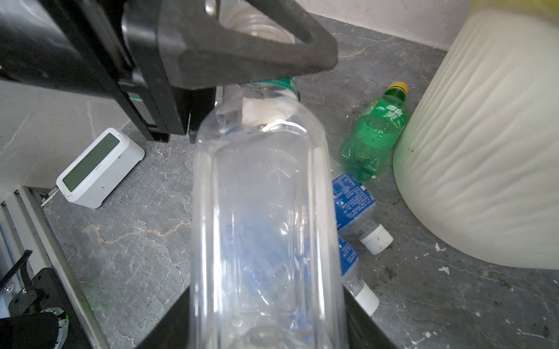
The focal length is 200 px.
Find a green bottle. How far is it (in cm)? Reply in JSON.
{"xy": [365, 148], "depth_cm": 26.0}
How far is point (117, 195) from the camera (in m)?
0.371
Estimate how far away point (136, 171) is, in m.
0.386
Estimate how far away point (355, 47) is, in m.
0.414
